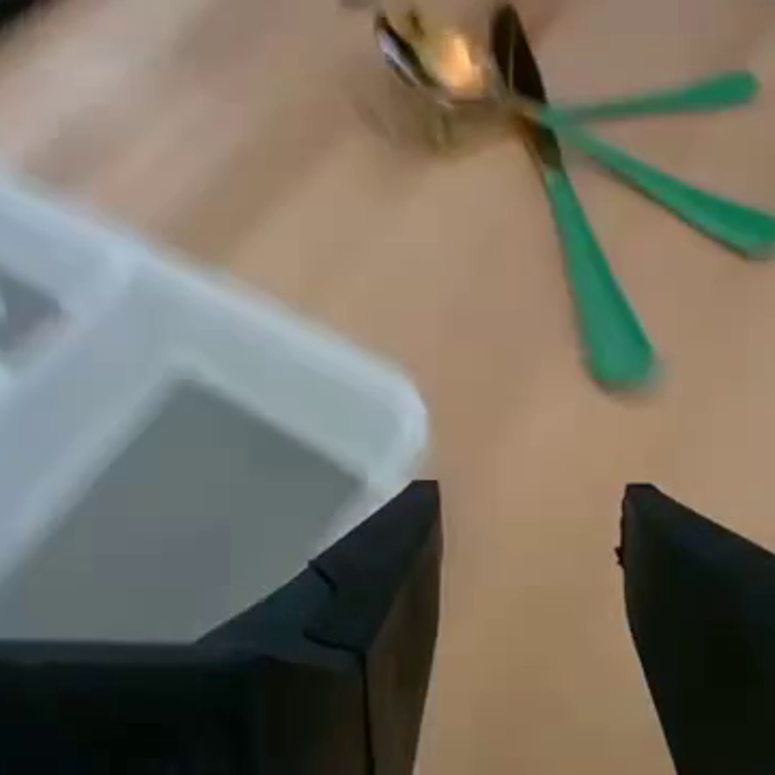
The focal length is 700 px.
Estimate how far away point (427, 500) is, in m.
0.098
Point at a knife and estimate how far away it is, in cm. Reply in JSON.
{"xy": [616, 343], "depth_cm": 24.0}
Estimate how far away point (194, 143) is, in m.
0.324
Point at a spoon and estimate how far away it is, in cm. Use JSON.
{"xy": [433, 57], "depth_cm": 30.2}
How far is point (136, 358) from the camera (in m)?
0.240
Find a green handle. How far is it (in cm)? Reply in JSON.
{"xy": [726, 89], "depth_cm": 30.1}
